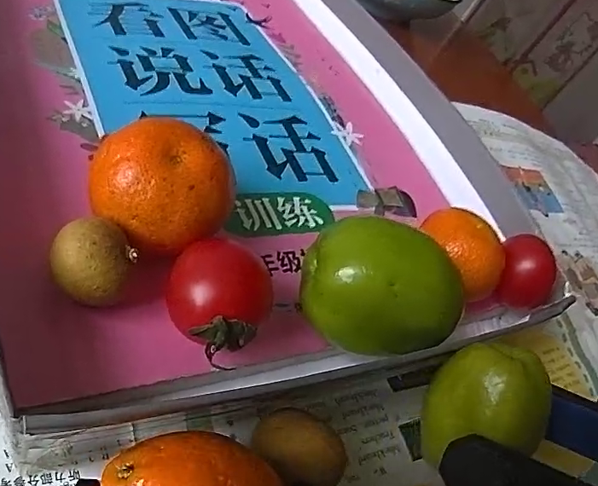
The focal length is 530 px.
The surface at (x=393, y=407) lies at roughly 7 inches from the camera.
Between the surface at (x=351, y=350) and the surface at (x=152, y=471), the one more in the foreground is the surface at (x=152, y=471).
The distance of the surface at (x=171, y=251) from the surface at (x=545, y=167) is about 14 inches.
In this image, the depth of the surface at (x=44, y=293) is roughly 5 inches.
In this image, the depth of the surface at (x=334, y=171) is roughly 9 inches.
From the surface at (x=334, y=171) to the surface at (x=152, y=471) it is 6 inches.
